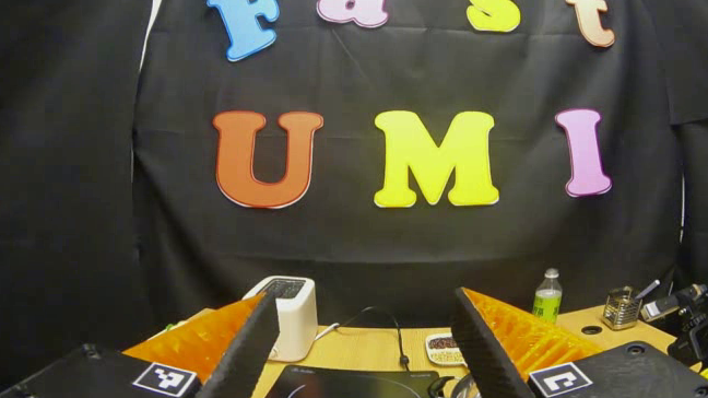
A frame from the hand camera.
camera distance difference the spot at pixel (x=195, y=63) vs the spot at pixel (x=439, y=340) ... 15.6 cm
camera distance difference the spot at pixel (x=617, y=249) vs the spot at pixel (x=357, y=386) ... 31.9 cm
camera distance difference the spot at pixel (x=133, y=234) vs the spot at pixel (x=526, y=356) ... 72.2 cm
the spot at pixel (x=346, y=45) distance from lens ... 88.2 cm
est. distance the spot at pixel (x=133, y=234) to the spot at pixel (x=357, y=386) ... 70.5 cm
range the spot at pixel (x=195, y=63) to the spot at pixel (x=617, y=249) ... 139.1 cm
